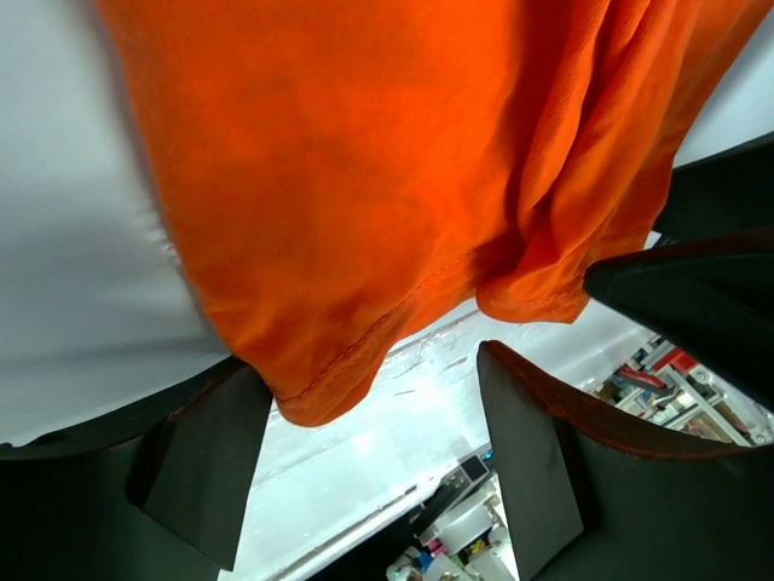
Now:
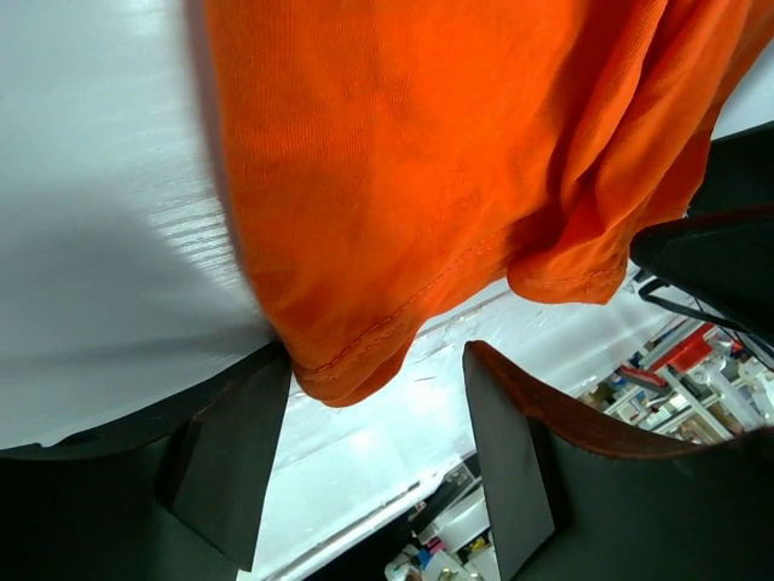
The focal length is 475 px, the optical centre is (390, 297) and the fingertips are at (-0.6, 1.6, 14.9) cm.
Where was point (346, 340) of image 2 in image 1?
[313, 372]
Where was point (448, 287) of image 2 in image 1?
[414, 311]
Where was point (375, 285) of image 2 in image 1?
[336, 316]
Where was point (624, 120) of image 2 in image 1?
[570, 156]
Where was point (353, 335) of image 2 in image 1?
[320, 367]
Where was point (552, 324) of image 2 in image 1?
[537, 333]
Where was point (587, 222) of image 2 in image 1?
[542, 250]
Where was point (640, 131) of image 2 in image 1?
[586, 166]
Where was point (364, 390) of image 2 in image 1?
[333, 415]
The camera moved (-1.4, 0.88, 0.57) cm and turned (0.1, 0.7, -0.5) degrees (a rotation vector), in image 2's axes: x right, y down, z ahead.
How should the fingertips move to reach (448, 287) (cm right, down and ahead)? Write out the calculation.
In image 1: (414, 311)
Lens distortion: small
Without the rotation = (414, 311) rotated by (-0.1, -0.7, 0.5) degrees = (408, 312)
Disparity in x = 408 - 448 = -40 px
Pixels from centre = 408 - 390 = 18 px
Depth = (focal length × move right - pixels from centre × move ahead) / disparity = (475 × (-1.4) - 18 × 0.57) / (-40) = (-665 - 10.26) / (-40) = -675.26 / (-40) = 16.9 cm
Right of the camera = (x - centre x) × depth / focal length = (448 - 390) × 16.9 / 475 = 2.1 cm
Down from the camera = (y - centre y) × depth / focal length = (287 - 297) × 16.9 / 475 = -0.4 cm
Offset = (right, down, depth) - fingertips = (2.1, -0.4, 16.9) - (-0.6, 1.6, 14.9) = (2.7, -2.0, 2.0) cm
Between the fingers? no
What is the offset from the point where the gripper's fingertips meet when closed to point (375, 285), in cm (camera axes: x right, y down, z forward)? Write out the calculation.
In image 1: (336, 316)
Lens distortion: small
Without the rotation = (336, 316) rotated by (-0.1, -0.7, 0.5) degrees = (330, 316)
Disparity in x = 330 - 375 = -45 px
Pixels from centre = 330 - 390 = -60 px
Depth = (focal length × move right - pixels from centre × move ahead) / disparity = (475 × (-1.4) - (-60) × 0.57) / (-45) = (-665 - (-34.2)) / (-45) = -630.8 / (-45) = 14.0 cm
Right of the camera = (x - centre x) × depth / focal length = (375 - 390) × 14.0 / 475 = -0.4 cm
Down from the camera = (y - centre y) × depth / focal length = (285 - 297) × 14.0 / 475 = -0.4 cm
Offset = (right, down, depth) - fingertips = (-0.4, -0.4, 14.0) - (-0.6, 1.6, 14.9) = (0.2, -2.0, -0.9) cm
Between the fingers? no
